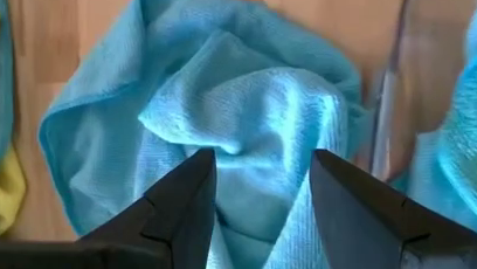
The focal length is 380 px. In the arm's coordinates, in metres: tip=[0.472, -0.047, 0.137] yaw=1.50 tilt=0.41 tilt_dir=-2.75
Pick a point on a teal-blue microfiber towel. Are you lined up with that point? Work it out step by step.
Teal-blue microfiber towel: at (230, 111)
Spot straight below the gripper: (288, 139)
Error right in the image ≈ -0.032 m
Error up in the image ≈ 0.016 m
Image right, in the arm's axes = (cos(yaw), sin(yaw)) = (cos(1.50), sin(1.50)) = (0.071, 0.997)
Image up, in the arm's axes = (-sin(yaw), cos(yaw)) = (-0.997, 0.071)
Move = error right × image right + error up × image up = -0.032 × (0.071, 0.997) + 0.016 × (-0.997, 0.071) = (-0.018, -0.031) m
New position = tip + move = (0.472, -0.047) + (-0.018, -0.031) = (0.454, -0.078) m
Distance to move = √((-0.018)² + (-0.031)²) = 0.036 m
Lined up (within 0.02 m)? 0.036 ≥ 0.02, so no
